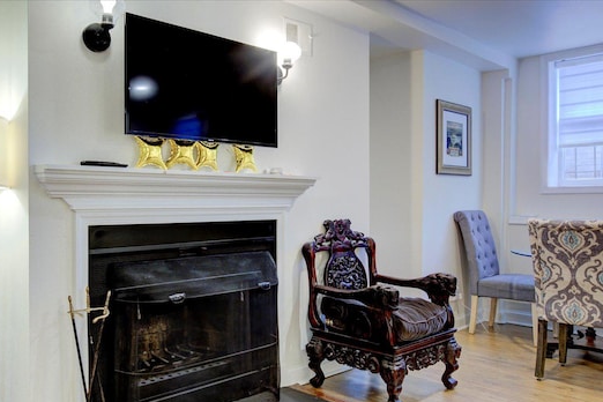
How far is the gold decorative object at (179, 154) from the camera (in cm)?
256.1
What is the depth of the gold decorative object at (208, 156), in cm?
267.0
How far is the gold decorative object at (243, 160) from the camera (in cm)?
283.8
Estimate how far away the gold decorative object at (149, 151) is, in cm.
244.9
